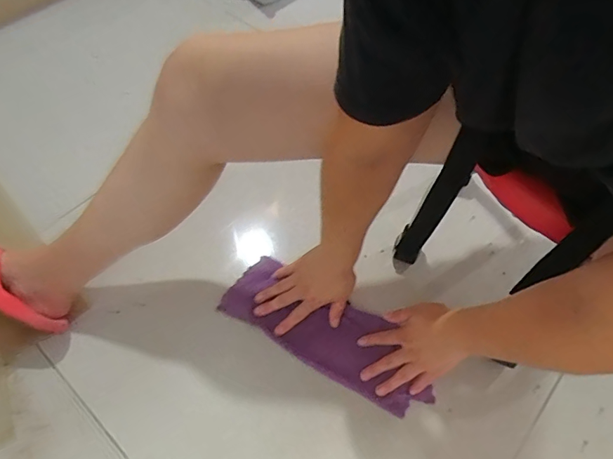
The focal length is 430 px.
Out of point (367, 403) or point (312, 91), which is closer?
point (312, 91)

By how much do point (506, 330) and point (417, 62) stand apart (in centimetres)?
24.9

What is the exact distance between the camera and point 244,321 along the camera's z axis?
68.4 cm

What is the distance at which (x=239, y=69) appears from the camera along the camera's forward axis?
43.3 centimetres

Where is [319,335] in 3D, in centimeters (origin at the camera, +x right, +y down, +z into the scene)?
(2.0, 16.8, 67.3)

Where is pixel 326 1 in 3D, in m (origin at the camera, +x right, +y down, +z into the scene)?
(0.059, -0.665, 1.246)

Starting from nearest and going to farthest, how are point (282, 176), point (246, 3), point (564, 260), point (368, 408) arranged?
point (564, 260), point (368, 408), point (282, 176), point (246, 3)

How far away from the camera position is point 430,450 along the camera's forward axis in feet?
1.985

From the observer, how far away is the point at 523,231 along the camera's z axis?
31.76 inches

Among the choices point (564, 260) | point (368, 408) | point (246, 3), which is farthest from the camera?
point (246, 3)

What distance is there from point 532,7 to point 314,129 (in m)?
0.288

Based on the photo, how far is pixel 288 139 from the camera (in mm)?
483

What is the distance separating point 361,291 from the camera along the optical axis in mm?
723

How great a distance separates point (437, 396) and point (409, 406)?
0.045 metres

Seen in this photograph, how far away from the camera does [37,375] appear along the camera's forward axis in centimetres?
63.9

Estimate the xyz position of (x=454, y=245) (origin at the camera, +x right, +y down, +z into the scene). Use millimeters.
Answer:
(271, 30, 786)

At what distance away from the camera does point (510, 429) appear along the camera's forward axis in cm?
62.8

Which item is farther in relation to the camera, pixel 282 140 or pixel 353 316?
pixel 353 316

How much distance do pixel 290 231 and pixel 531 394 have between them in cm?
48.1

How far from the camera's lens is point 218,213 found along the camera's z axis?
74.2 centimetres

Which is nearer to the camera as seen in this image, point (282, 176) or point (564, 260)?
point (564, 260)

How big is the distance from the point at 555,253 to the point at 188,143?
1.323 ft

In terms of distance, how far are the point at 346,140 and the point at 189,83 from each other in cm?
17.9
